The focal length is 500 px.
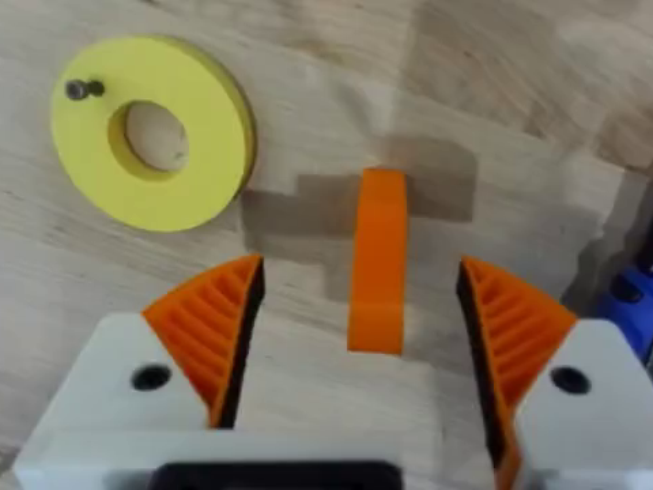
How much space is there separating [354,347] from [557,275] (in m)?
0.14

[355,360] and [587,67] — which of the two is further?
[355,360]

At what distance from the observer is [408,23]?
0.21 meters

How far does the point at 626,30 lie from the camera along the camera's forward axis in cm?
20.3

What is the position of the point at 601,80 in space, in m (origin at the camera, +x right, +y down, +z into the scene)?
(0.121, -0.072, 0.213)

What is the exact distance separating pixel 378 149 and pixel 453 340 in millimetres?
120

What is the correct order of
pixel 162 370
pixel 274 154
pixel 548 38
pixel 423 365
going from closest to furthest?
pixel 162 370, pixel 548 38, pixel 274 154, pixel 423 365

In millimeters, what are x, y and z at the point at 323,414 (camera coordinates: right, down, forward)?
(-2, 106, 314)

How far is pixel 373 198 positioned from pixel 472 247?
0.08m

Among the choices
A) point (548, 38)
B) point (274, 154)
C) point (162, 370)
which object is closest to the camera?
point (162, 370)

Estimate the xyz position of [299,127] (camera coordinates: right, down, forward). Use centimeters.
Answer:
(-1.2, -5.6, 23.5)

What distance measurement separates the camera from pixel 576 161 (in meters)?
0.23

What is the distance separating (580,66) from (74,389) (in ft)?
0.75

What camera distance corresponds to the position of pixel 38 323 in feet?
0.99

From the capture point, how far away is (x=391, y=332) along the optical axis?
0.579 feet

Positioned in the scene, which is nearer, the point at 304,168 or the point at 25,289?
the point at 304,168

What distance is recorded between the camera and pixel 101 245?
27.3cm

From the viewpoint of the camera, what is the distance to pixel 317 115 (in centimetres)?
23.1

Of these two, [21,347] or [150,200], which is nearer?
[150,200]

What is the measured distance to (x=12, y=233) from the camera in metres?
0.28

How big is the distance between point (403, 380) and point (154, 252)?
0.525 feet

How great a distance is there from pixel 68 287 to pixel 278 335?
0.397 ft

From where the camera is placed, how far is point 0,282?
29.0cm
